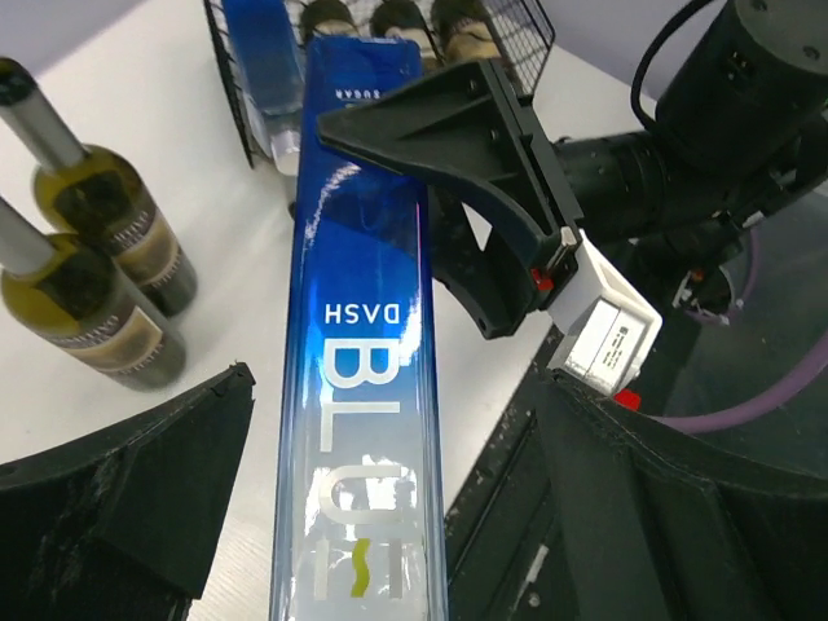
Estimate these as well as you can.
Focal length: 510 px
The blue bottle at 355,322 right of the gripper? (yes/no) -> No
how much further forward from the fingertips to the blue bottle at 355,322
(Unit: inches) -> 1.8 inches
